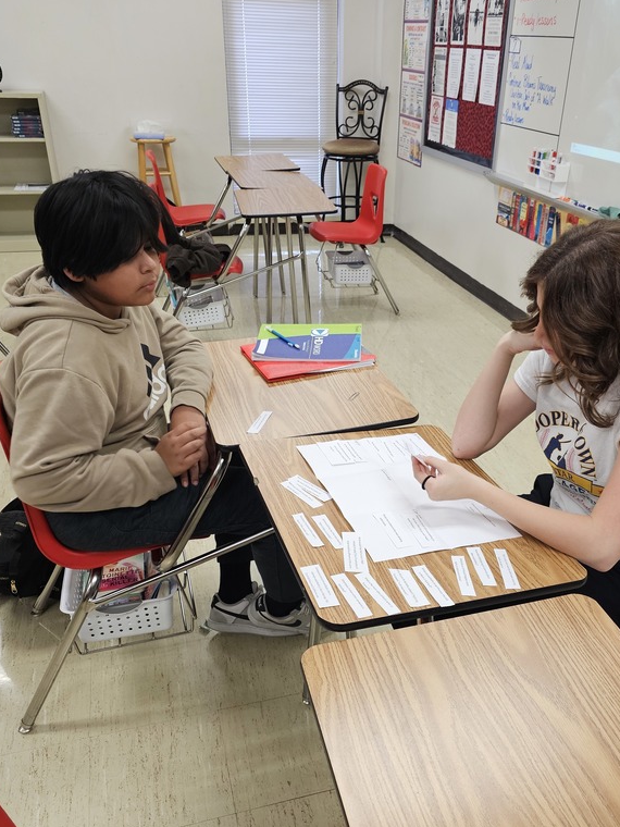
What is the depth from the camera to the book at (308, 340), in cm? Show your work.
Edge pixels: (255, 342), (361, 342)
Real span parallel to the image plane ≈ 28.9 cm
Span in the image = 361 − 255 = 106 px
Focal length ≈ 740 px
Depth = focal length × real span ÷ span in the image = 740 × 28.9 ÷ 106 = 201.8 cm
